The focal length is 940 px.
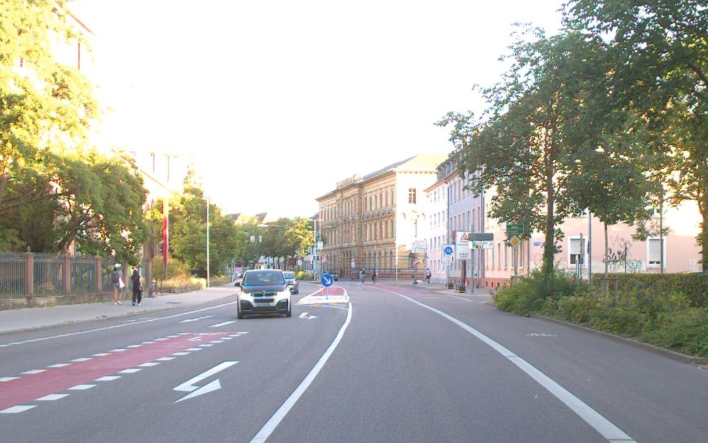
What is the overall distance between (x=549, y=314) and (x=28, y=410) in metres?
23.6

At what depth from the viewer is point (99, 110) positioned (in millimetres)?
42147

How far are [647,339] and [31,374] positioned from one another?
12139 millimetres

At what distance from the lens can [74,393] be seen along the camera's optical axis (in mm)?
12323

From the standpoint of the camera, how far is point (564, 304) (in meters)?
29.3

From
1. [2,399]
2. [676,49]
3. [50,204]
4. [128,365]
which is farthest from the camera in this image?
[50,204]

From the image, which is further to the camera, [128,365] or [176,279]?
[176,279]

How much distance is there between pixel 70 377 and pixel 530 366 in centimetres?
711

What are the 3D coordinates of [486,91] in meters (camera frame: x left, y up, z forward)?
(-5.10, 4.74, 35.92)

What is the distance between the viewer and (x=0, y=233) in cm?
4690

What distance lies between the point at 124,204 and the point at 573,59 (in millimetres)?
32981

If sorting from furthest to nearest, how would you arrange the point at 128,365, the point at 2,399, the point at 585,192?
1. the point at 585,192
2. the point at 128,365
3. the point at 2,399

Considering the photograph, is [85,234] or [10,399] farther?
[85,234]

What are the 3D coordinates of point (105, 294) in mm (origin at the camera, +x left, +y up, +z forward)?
(11675, -3315, 45545)

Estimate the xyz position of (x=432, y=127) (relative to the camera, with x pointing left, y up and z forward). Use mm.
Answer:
(-2901, 3269, 34450)

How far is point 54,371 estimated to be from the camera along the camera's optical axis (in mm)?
15260

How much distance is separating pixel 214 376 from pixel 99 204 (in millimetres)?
28726

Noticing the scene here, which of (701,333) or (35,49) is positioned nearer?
(701,333)

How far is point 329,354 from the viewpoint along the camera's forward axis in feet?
56.8

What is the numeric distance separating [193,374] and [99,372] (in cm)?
156

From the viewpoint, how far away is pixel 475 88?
3595 centimetres

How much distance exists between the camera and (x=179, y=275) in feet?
229

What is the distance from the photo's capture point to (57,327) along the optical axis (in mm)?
28689
